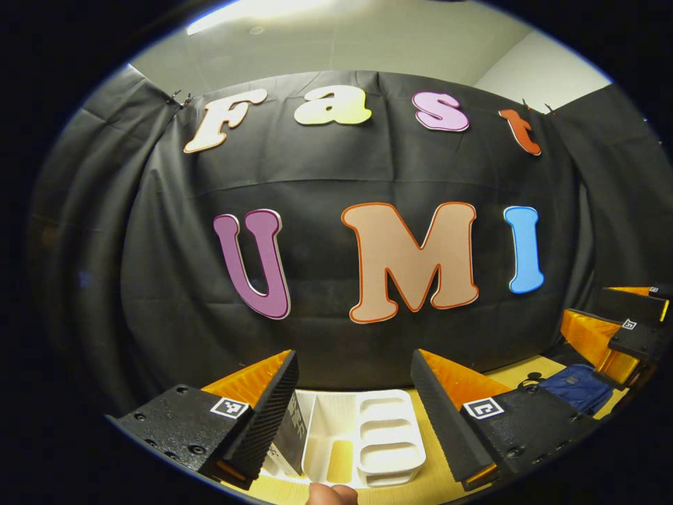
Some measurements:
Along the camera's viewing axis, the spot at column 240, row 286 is 578 mm out.
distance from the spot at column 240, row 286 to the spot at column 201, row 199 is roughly 332 mm
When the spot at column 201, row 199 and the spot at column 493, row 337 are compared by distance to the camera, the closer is the spot at column 493, row 337.
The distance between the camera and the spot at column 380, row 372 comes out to 554 mm.
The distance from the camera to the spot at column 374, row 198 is 535 mm.
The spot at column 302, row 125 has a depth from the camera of 568 mm.
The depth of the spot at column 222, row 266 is 592 mm.
